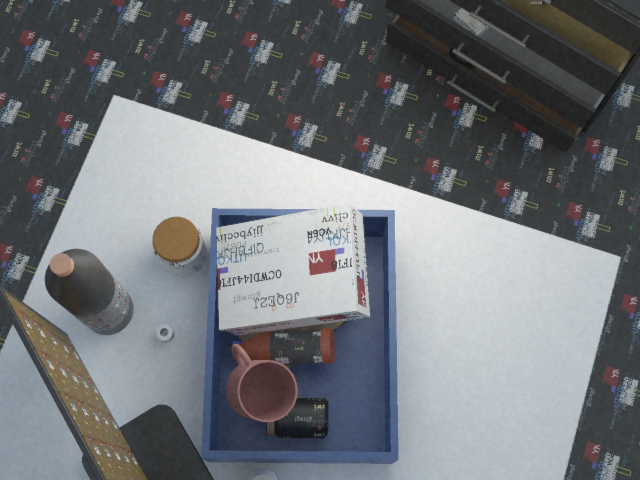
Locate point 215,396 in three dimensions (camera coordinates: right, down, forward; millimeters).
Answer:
(-168, 252, 1497)

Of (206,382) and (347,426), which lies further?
(347,426)

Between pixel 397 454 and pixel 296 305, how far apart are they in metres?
0.274

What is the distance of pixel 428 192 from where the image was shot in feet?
8.589

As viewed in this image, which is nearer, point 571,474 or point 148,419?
point 148,419

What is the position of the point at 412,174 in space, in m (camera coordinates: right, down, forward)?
(0.262, -0.186, 2.633)

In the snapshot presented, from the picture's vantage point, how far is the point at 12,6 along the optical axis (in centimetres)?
277.8

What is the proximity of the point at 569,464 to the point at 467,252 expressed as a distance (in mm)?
1035

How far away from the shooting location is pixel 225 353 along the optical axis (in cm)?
157.5

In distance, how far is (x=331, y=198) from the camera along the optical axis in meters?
1.658

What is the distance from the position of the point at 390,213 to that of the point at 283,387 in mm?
331

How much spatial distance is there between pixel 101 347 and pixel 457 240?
64.2cm

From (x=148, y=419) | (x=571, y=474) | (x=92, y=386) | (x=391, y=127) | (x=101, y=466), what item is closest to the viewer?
(x=101, y=466)

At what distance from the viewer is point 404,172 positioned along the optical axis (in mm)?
2635

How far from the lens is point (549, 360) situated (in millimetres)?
1577

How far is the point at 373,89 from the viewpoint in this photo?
2.707 meters

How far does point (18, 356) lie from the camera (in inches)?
62.03
